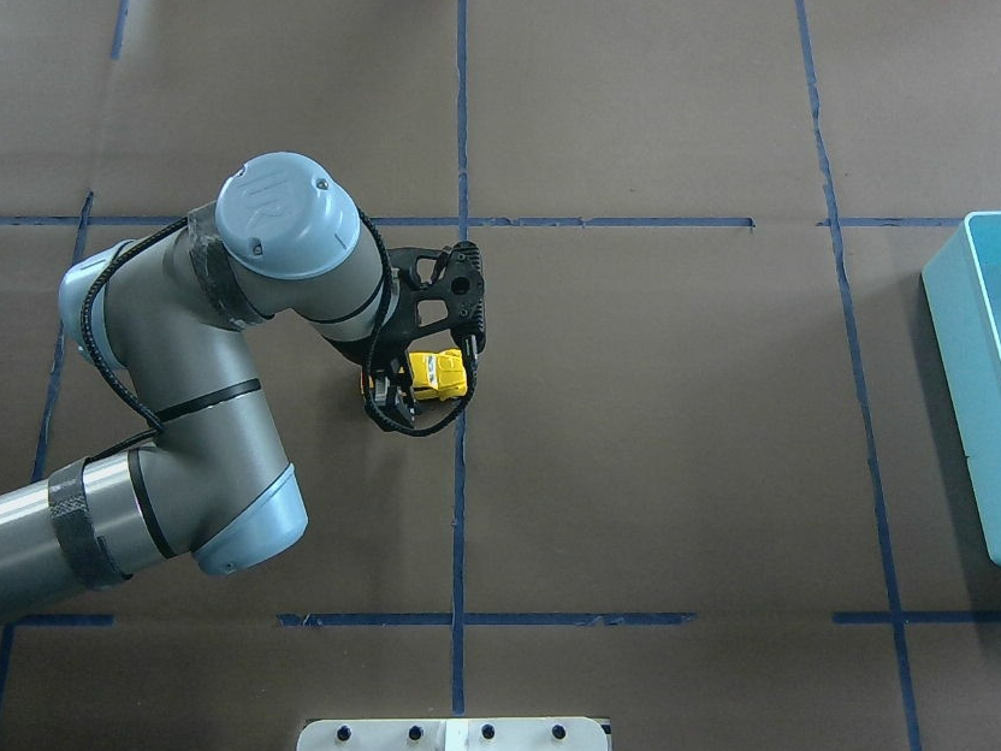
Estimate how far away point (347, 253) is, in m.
0.525
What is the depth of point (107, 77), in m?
0.961
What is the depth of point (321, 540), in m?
0.782
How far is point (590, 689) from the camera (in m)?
0.738
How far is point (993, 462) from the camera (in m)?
0.765
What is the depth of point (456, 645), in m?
0.750
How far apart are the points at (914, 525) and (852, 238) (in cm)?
29.9
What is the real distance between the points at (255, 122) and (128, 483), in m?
0.534
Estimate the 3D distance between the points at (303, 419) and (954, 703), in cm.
63.9
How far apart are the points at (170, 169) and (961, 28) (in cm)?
92.6
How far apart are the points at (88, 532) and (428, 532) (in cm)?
34.8
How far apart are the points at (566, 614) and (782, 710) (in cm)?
20.3
